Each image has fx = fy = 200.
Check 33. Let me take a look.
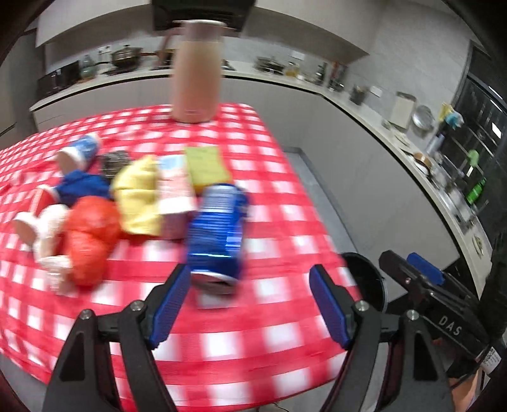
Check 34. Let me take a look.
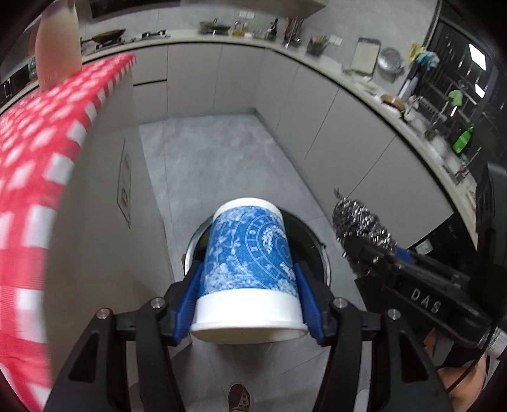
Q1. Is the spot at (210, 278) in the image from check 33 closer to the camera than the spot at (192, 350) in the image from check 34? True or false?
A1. True.

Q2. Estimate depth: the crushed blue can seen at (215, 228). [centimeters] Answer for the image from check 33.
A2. About 18 cm.

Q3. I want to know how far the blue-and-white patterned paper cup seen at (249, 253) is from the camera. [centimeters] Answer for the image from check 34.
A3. About 10 cm.

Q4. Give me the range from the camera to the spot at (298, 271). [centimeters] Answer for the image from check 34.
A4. About 11 cm.

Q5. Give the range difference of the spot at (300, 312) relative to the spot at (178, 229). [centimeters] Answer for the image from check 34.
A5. About -96 cm.

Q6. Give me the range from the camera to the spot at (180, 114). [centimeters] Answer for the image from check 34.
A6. About 161 cm.

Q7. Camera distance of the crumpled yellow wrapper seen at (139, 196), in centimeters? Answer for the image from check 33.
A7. About 22 cm.

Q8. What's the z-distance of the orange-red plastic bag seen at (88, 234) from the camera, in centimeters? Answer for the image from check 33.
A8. About 16 cm.

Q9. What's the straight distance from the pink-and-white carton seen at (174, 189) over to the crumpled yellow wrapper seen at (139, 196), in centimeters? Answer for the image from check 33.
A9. About 5 cm.

